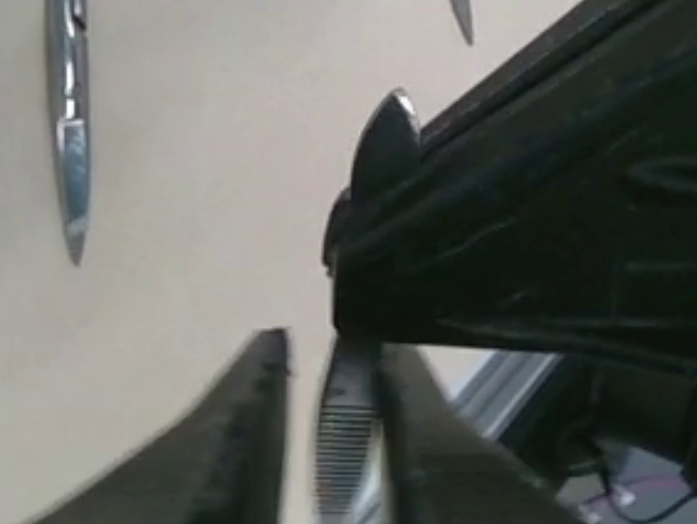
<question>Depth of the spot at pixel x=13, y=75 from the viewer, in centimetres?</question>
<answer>About 24.1 centimetres from the camera.</answer>
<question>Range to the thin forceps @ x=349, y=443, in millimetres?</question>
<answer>I'd say 125 millimetres.</answer>
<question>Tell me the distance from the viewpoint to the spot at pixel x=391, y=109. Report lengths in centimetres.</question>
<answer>The depth is 10.7 centimetres.</answer>
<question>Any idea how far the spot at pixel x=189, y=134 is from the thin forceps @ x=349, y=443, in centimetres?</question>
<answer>Roughly 18.1 centimetres.</answer>
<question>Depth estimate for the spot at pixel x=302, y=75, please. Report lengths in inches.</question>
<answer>Roughly 12.5 inches.</answer>
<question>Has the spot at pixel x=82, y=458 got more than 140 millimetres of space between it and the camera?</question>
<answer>yep</answer>
